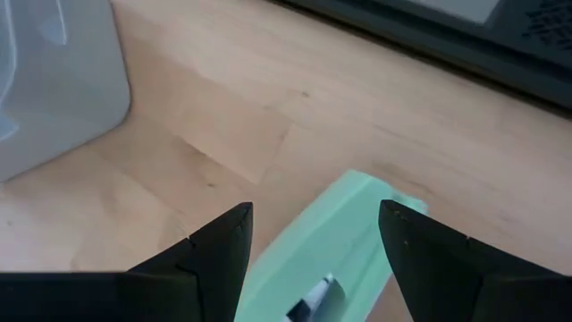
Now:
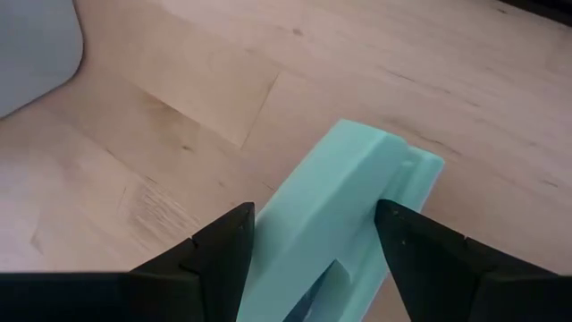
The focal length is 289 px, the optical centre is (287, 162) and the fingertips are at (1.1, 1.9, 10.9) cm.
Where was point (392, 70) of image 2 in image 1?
[381, 125]
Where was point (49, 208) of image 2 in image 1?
[91, 236]
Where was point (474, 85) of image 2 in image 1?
[442, 140]
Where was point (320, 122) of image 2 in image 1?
[326, 168]
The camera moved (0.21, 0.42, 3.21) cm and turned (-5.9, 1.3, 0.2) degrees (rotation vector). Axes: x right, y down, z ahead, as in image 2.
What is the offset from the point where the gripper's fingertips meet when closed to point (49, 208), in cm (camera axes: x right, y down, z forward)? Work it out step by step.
Match in image 1: (91, 236)
Lens distortion: small
Without the rotation = (91, 236) rotated by (5.9, -1.3, -0.2) degrees = (86, 207)
Disparity in x = 86 - 49 = 37 px
Pixels from centre = 86 - 287 = -201 px
Depth = (focal length × move right - pixels from centre × move ahead) / disparity = (289 × 0.21 - (-201) × 3.21) / 37 = (60.69 - (-645.21)) / 37 = 705.9 / 37 = 19.1 cm
Right of the camera ≈ -16.0 cm
Down from the camera ≈ 3.1 cm
From the fingertips = (right, down, depth) - fingertips = (-16.0, 3.1, 19.1) - (1.1, 1.9, 10.9) = (-17.1, 1.2, 8.2) cm
Between the fingers? no
